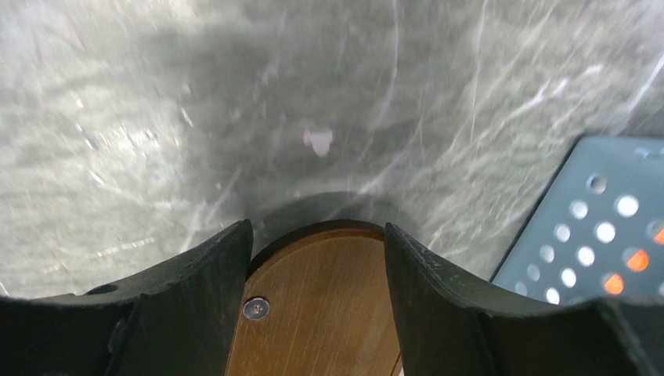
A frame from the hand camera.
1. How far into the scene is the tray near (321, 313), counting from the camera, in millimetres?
About 168 millimetres
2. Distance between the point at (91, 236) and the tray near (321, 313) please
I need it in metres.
About 0.109 metres
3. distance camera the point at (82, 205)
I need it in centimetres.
About 13.3 centimetres
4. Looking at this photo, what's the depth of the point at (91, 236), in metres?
About 0.143 metres
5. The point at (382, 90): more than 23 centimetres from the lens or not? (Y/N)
N
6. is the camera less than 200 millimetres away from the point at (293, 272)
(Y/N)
Y
